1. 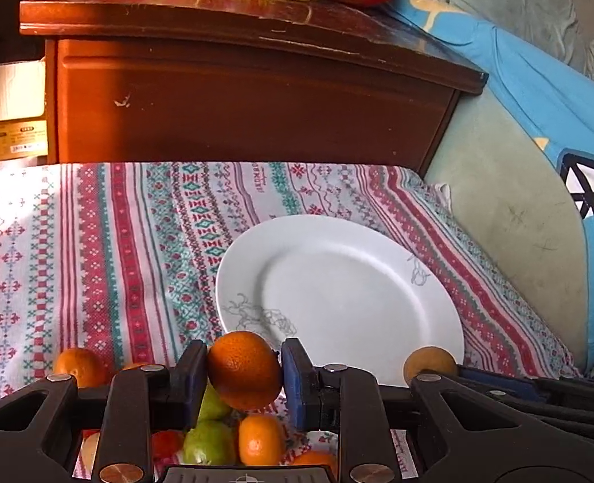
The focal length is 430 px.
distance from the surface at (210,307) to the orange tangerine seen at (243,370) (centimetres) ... 17.2
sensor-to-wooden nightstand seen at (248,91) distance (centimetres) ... 39.4
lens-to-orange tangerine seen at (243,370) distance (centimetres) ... 13.7
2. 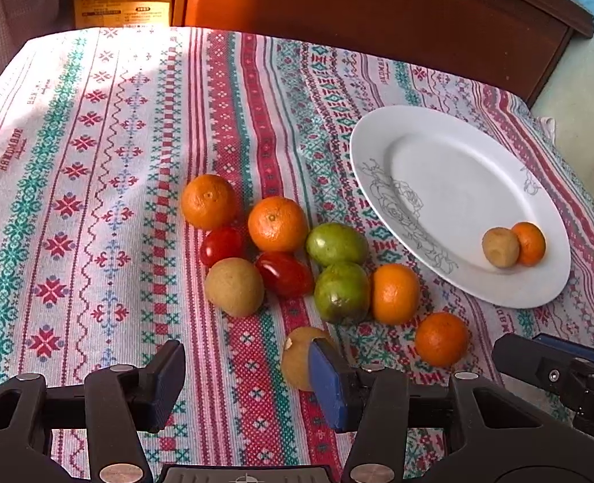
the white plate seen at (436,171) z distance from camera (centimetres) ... 33.1
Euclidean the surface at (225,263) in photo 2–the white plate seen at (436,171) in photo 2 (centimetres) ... 20.7
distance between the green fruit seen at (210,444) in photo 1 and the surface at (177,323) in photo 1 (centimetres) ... 9.9
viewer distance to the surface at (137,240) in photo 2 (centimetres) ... 21.5
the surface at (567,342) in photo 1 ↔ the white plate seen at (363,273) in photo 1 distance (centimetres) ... 23.4
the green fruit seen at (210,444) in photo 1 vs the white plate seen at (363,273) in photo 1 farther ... white plate
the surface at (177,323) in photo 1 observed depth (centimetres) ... 28.1
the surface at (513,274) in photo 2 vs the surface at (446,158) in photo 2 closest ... surface at (513,274) in photo 2
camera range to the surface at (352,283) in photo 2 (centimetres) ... 21.2
